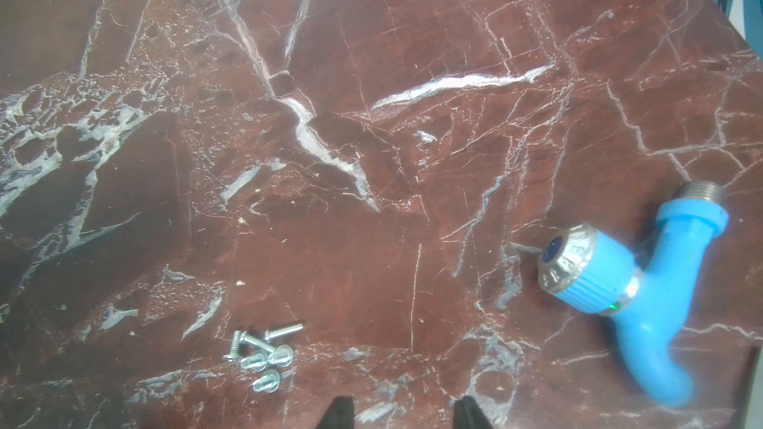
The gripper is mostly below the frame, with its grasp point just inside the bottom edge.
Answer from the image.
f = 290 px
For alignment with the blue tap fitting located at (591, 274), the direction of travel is right.
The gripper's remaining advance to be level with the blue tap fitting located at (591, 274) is 53 millimeters.
